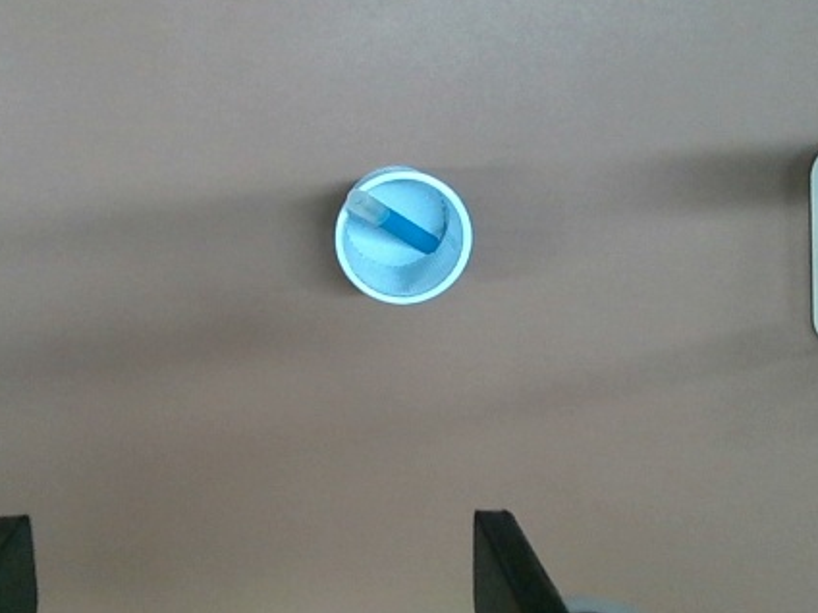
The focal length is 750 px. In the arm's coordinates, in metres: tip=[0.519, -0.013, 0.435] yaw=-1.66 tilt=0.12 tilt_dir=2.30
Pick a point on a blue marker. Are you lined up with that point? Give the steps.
Blue marker: pixel (365, 207)
Spot straight below the gripper: (331, 214)
Offset right in the image ≈ 0.028 m
Offset up in the image ≈ 0.006 m
Image right, in the arm's axes = (cos(yaw), sin(yaw)) = (cos(-1.66), sin(-1.66)) = (-0.089, -0.996)
Image up, in the arm's axes = (-sin(yaw), cos(yaw)) = (0.996, -0.089)
Move = offset right × image right + offset up × image up = 0.028 × (-0.089, -0.996) + 0.006 × (0.996, -0.089) = (0.003, -0.028) m
Target = tip + move = (0.519, -0.013) + (0.003, -0.028) = (0.522, -0.041) m
Length of the move = √(0.003² + (-0.028)²) = 0.028 m
Lined up (within 0.02 m)? 0.028 ≥ 0.02, so no
